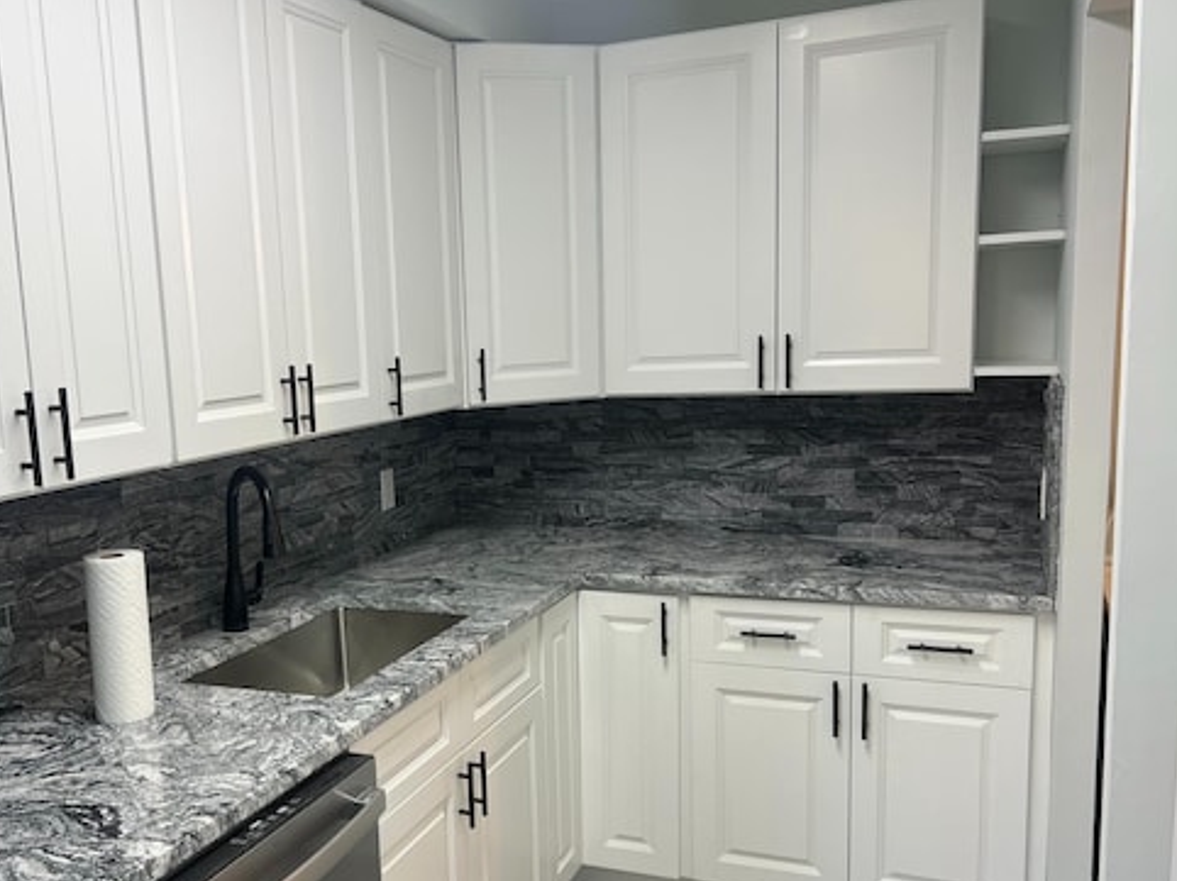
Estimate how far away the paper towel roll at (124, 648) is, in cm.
175.7
